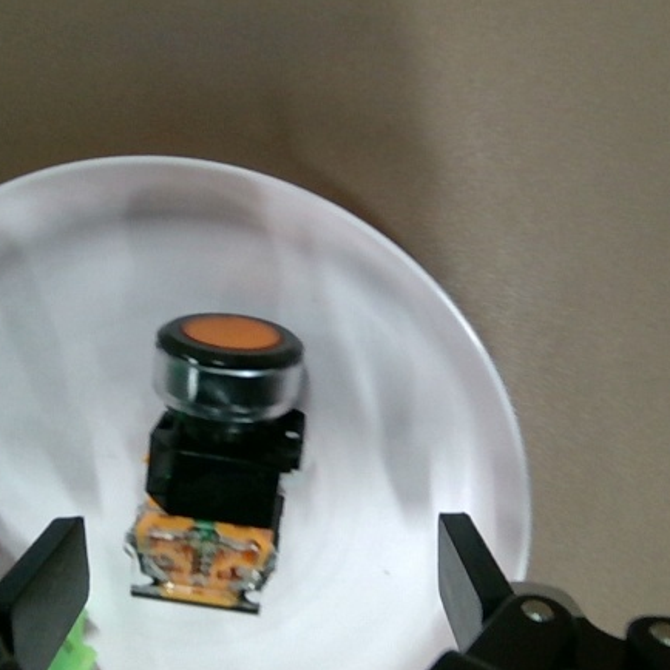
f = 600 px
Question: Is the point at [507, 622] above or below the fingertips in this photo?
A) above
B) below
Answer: B

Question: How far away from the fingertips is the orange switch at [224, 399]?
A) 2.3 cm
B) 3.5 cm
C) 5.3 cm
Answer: C

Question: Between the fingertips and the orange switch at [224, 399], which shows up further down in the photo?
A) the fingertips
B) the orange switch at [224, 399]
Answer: A

